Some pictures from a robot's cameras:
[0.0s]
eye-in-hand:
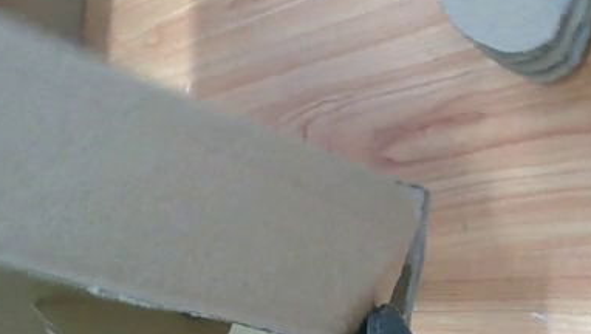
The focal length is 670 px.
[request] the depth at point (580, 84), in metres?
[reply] About 0.200 meters.
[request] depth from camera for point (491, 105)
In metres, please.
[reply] Looks like 0.222 meters.
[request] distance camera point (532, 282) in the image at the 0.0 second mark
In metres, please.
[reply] Point (532, 282) in the image at the 0.0 second mark sits about 0.202 meters away.
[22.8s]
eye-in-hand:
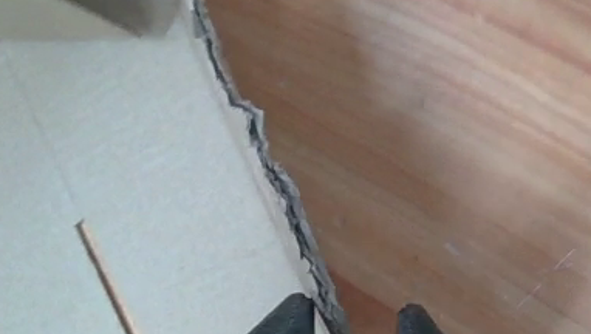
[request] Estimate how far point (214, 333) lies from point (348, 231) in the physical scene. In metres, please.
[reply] It's about 0.055 meters.
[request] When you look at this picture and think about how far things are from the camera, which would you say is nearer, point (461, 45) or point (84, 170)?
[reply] It's point (461, 45).
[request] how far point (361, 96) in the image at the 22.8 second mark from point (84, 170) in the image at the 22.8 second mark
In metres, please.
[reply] 0.092 meters or so.
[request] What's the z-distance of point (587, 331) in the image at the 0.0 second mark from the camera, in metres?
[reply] Roughly 0.187 meters.
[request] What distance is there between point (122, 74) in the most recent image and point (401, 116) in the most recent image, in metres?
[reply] Around 0.085 meters.
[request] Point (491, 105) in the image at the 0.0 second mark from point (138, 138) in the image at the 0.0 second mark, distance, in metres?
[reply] approx 0.145 meters
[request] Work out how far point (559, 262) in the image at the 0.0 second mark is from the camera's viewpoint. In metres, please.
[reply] 0.196 meters from the camera.
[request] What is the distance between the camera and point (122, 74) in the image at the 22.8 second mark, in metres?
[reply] I'd estimate 0.207 meters.
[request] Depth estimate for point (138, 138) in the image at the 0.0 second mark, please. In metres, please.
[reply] Looks like 0.112 meters.
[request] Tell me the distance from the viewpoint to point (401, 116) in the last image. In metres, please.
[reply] That's 0.178 meters.
